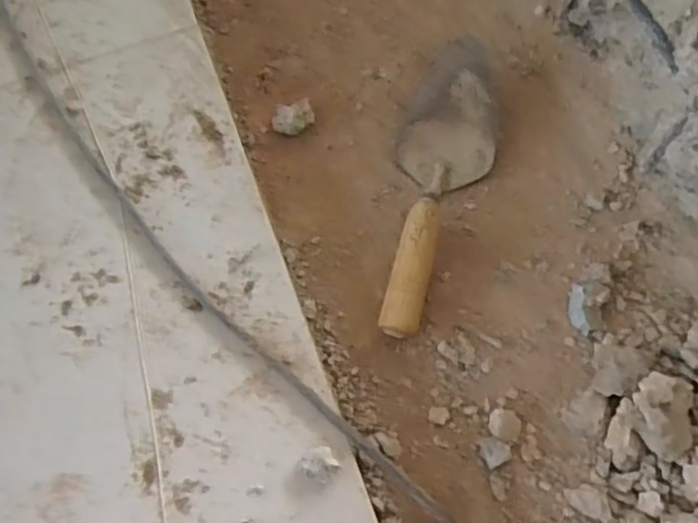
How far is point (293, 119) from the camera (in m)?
0.663
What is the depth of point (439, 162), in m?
0.589
